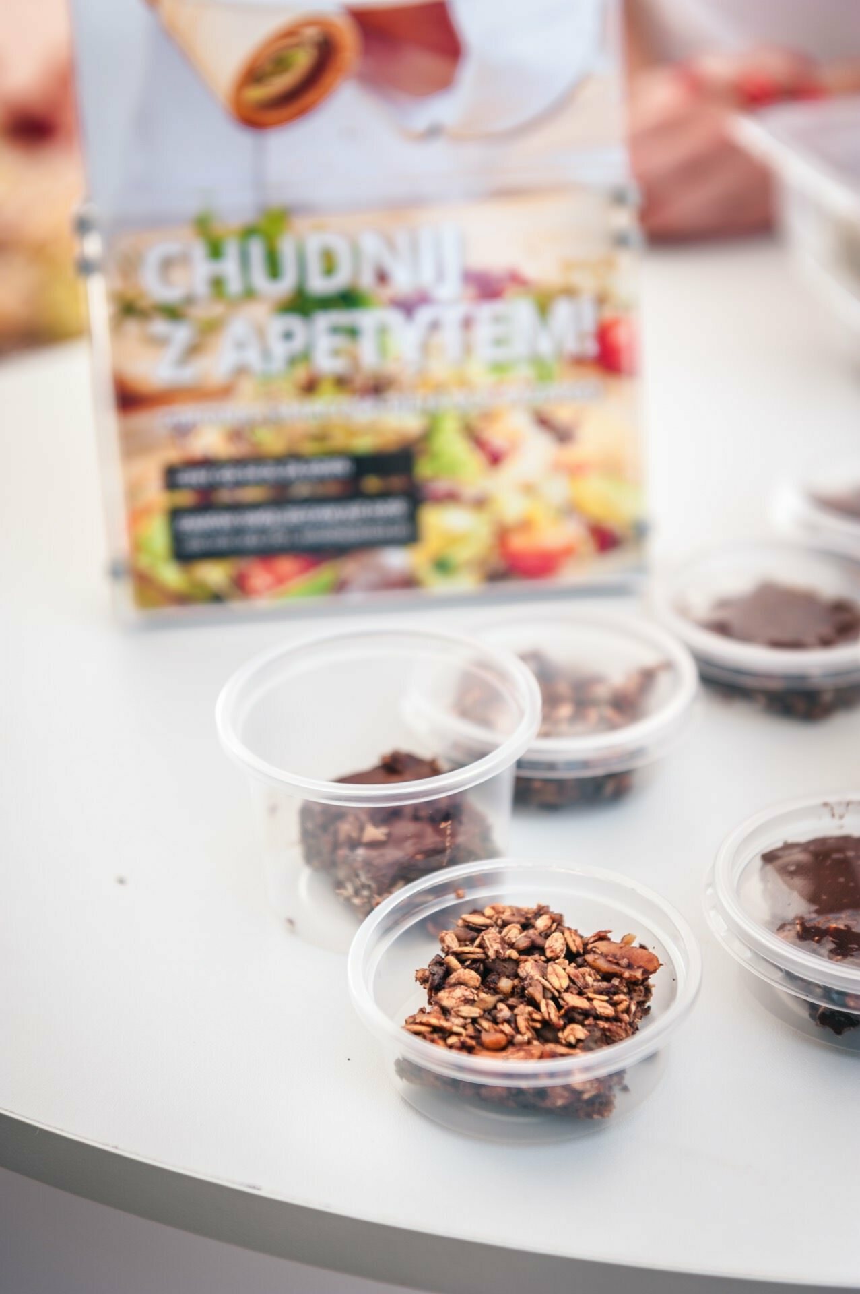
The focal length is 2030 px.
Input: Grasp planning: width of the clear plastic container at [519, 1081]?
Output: The real-world width of the clear plastic container at [519, 1081] is close to 73 mm.
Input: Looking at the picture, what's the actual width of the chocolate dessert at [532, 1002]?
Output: The chocolate dessert at [532, 1002] has a width of 50 mm.
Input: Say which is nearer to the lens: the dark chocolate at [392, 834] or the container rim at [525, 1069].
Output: Between the dark chocolate at [392, 834] and the container rim at [525, 1069], the lens is nearest to the container rim.
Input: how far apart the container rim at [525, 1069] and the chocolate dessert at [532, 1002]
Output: The vector from the container rim at [525, 1069] to the chocolate dessert at [532, 1002] has a length of 24 mm.
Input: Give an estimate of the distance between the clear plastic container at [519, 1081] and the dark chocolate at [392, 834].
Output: distance from the clear plastic container at [519, 1081] to the dark chocolate at [392, 834] is roughly 86 mm
